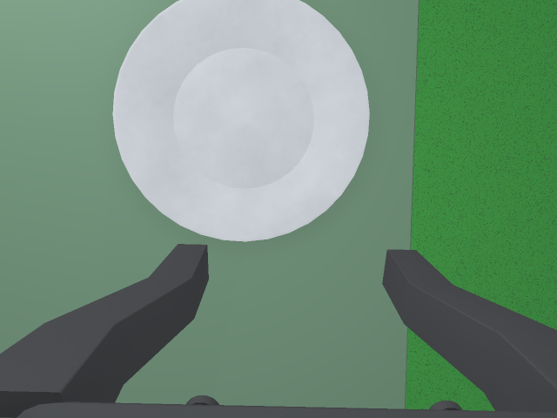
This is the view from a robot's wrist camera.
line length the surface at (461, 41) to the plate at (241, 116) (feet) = 4.4
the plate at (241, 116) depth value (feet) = 1.3
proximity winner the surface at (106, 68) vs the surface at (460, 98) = surface at (106, 68)
